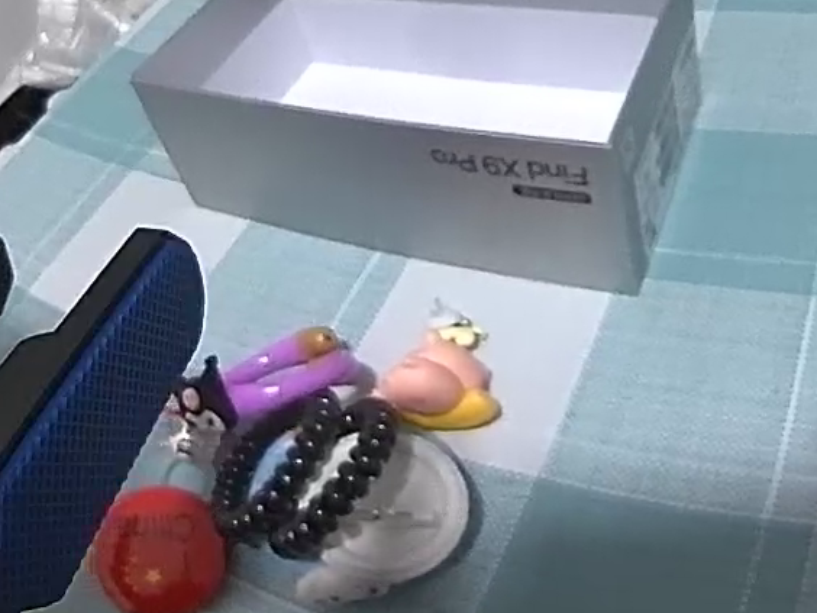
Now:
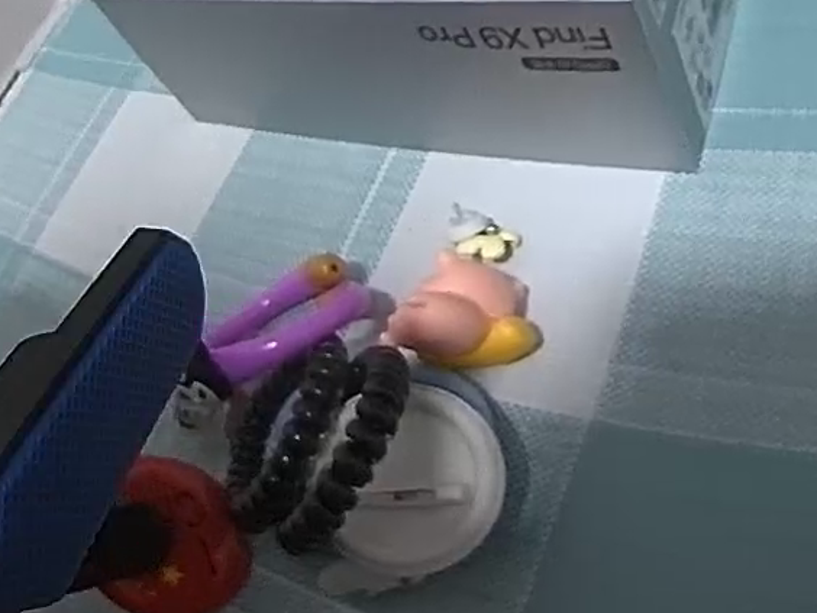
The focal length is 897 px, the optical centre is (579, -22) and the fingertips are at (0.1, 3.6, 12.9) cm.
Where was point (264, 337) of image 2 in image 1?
[262, 384]
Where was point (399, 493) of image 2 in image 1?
[379, 515]
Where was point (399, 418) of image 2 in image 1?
[384, 458]
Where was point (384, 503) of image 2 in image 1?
[365, 523]
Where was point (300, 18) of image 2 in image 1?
[327, 128]
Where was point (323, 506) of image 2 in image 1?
[309, 527]
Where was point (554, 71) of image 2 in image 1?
[537, 198]
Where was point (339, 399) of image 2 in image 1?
[334, 436]
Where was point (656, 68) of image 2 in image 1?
[620, 206]
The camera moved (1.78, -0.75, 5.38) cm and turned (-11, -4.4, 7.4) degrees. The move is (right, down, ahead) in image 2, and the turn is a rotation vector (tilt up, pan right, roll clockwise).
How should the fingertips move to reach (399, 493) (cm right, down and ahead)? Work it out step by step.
Same point in image 1: (379, 515)
Lens distortion: too large to triangulate
Estimated depth ≈ 15.5 cm
Right of the camera ≈ -3.6 cm
Down from the camera ≈ 10.3 cm
Offset = (right, down, depth) − fingertips = (-3.6, 10.3, 15.5) − (0.1, 3.6, 12.9) = (-3.7, 6.7, 2.6) cm
Is that point where the fingertips would close? no
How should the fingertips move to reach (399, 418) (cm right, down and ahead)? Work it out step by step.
Same point in image 1: (384, 458)
Lens distortion: too large to triangulate
Estimated depth ≈ 15.6 cm
Right of the camera ≈ -3.5 cm
Down from the camera ≈ 8.5 cm
Offset = (right, down, depth) − fingertips = (-3.5, 8.5, 15.6) − (0.1, 3.6, 12.9) = (-3.6, 4.9, 2.7) cm
Is that point where the fingertips would close? no
